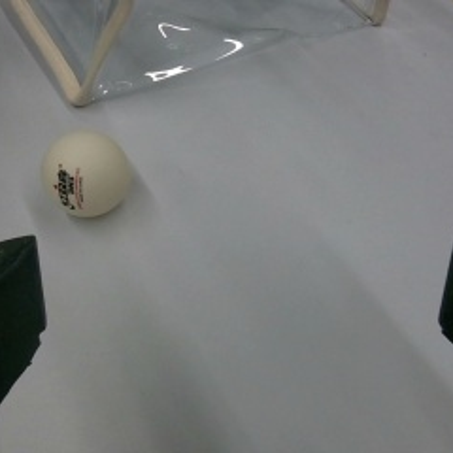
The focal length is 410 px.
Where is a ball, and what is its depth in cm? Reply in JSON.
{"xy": [83, 174], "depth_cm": 17.2}
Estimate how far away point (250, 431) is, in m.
0.154
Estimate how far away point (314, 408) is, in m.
0.160
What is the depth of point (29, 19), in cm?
26.7
